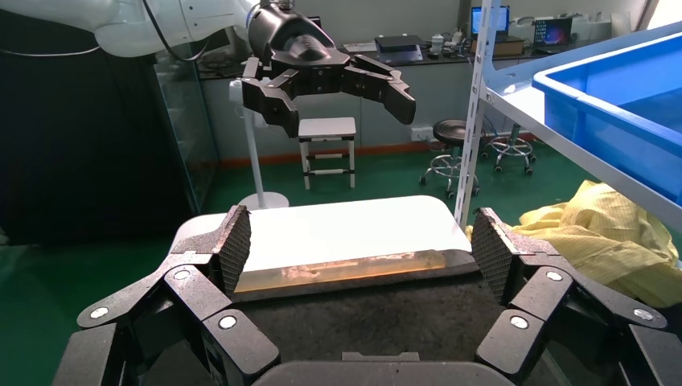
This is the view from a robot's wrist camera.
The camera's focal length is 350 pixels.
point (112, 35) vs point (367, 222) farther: point (367, 222)
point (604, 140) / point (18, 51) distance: 1928 millimetres
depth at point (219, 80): 2284 millimetres
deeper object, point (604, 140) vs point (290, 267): point (290, 267)
